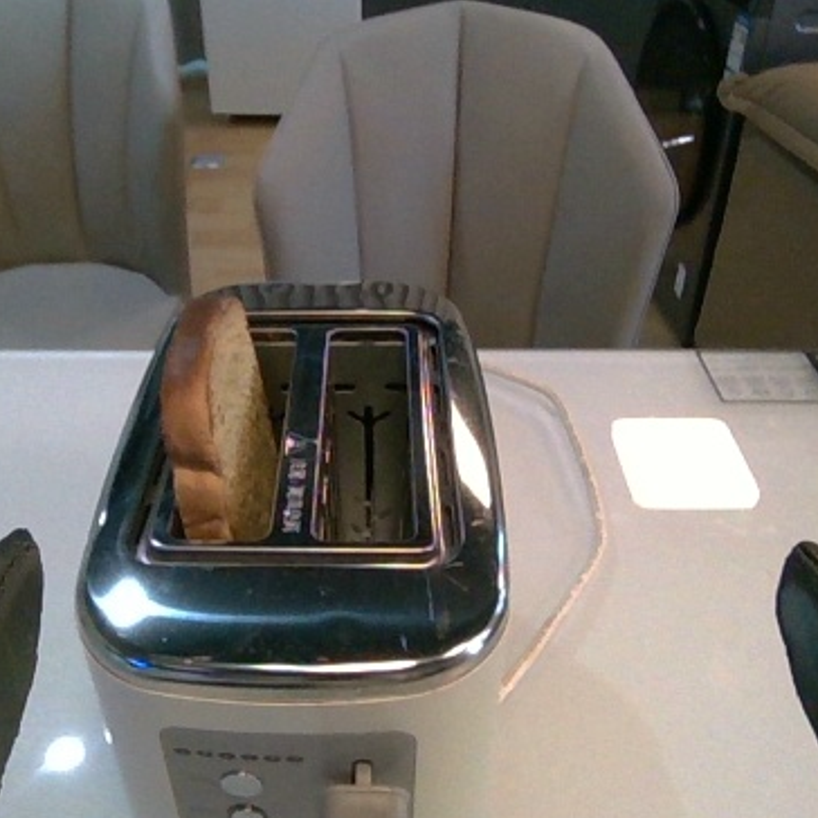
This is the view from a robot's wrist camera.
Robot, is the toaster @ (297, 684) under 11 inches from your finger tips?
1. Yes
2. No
1. Yes
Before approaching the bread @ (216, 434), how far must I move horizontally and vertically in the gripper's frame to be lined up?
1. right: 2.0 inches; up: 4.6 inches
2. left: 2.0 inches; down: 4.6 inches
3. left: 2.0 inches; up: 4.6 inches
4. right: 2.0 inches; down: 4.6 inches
2. left: 2.0 inches; down: 4.6 inches
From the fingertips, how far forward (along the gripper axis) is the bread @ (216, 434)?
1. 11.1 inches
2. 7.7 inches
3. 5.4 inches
2. 7.7 inches
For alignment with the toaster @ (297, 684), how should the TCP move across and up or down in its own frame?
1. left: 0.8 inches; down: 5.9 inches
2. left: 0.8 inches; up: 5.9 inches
1. left: 0.8 inches; down: 5.9 inches
